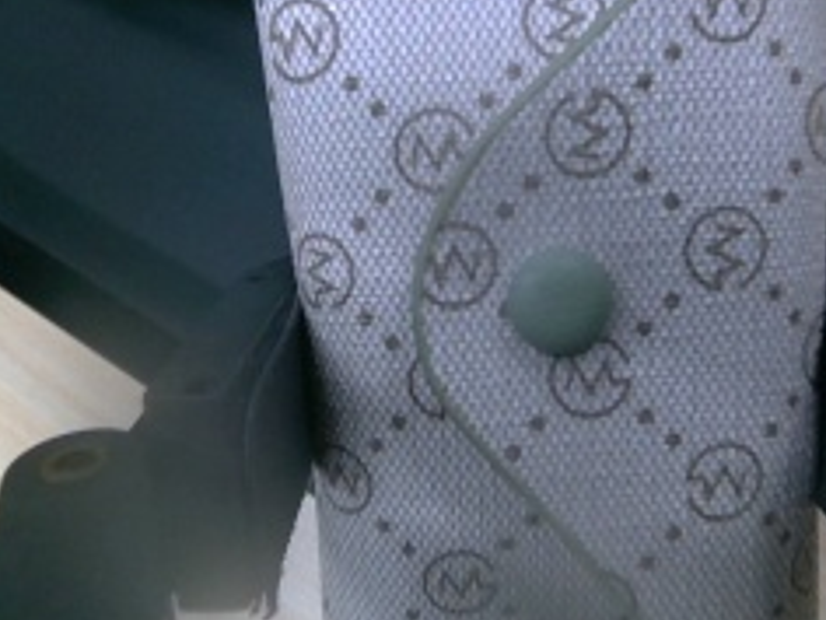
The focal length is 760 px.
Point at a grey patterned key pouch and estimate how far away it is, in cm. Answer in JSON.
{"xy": [561, 317], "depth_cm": 7.4}
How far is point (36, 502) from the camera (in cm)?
6.0
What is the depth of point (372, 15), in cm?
7.1
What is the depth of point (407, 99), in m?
0.07
